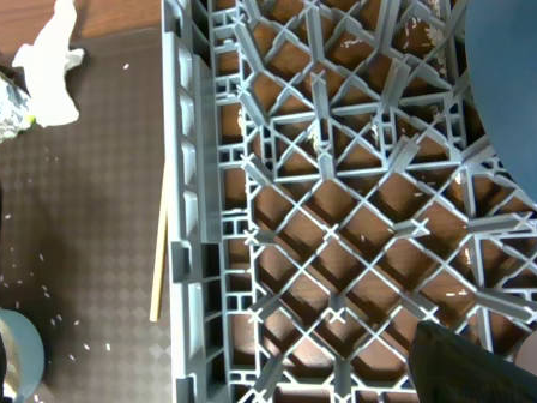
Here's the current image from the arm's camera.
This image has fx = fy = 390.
finger-to-grey rack at pixel [206, 34] gap (centimetres)	34.9
